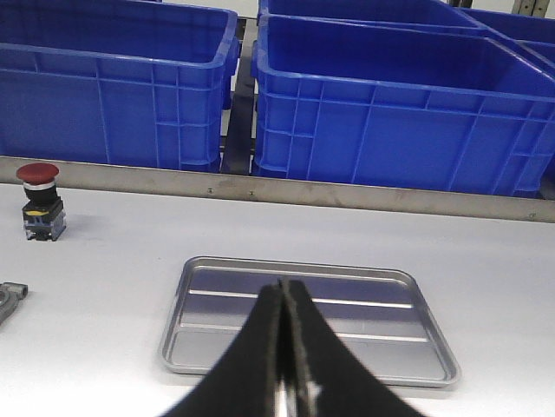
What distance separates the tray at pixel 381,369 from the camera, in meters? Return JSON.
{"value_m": 0.341}
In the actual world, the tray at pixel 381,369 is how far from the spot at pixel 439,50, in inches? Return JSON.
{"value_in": 24.8}
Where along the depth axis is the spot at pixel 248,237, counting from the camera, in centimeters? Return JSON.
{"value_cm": 50.4}
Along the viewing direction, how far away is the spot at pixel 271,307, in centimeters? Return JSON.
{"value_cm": 9.7}
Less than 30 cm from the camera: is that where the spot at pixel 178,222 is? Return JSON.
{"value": false}
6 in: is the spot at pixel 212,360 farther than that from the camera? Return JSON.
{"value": true}
